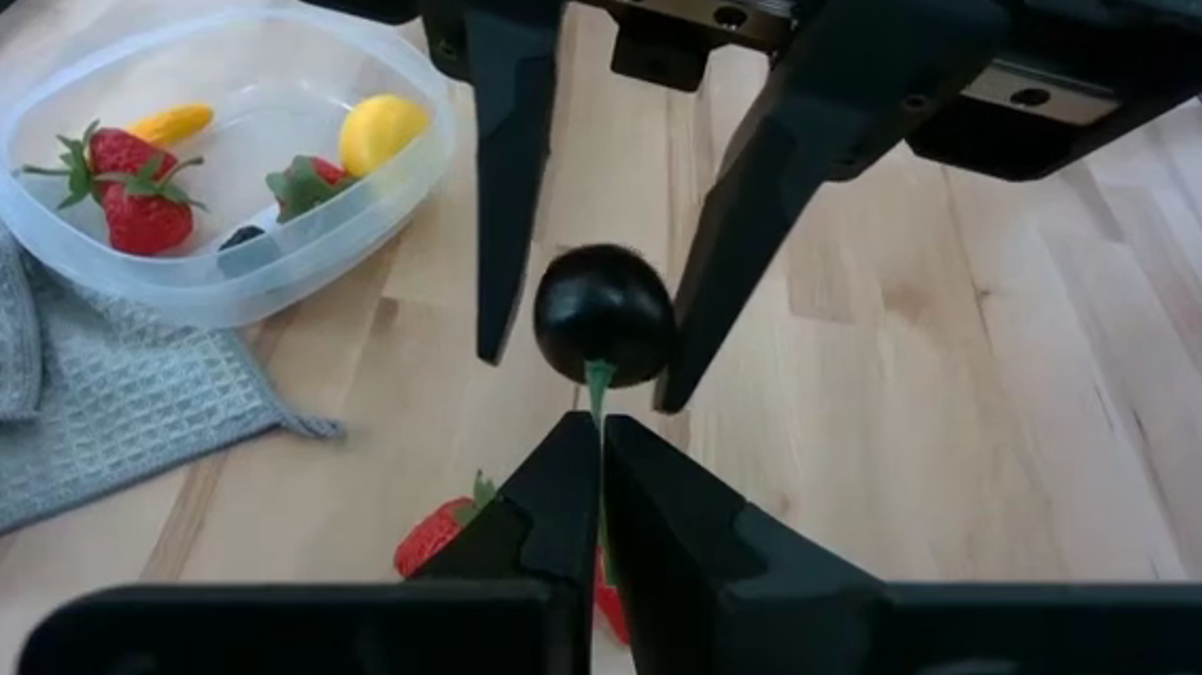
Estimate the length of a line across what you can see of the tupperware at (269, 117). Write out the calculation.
True span ≈ 18.6 cm
Opposite edges: (34, 256), (402, 40)
Span in pixels = √((402 − 34)² + (256 − 40)²) = 427 px
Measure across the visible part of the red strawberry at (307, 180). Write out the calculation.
True span ≈ 3.0 cm
Opposite edges: (276, 198), (335, 165)
Span in pixels = √((335 − 276)² + (198 − 165)²) = 68 px
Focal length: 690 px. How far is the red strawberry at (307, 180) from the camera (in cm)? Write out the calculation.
Distance = focal length × true span ÷ span in pixels = 690 × 3.0 ÷ 68 = 30.4 cm
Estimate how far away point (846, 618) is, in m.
0.038
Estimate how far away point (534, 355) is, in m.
0.294
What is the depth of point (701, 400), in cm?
28.7
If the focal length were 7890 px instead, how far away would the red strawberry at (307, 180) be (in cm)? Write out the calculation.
Distance = focal length × true span ÷ span in pixels = 7890 × 3.0 ÷ 68 = 348.1 cm
